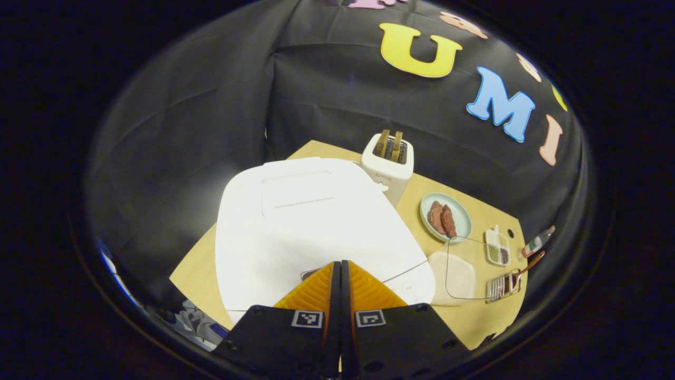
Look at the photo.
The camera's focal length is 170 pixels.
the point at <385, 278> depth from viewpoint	0.16 m
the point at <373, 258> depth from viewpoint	0.18 m
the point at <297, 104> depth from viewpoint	0.88 m
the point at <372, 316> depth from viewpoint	0.06 m
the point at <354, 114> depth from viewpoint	0.82 m
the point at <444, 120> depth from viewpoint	0.65 m
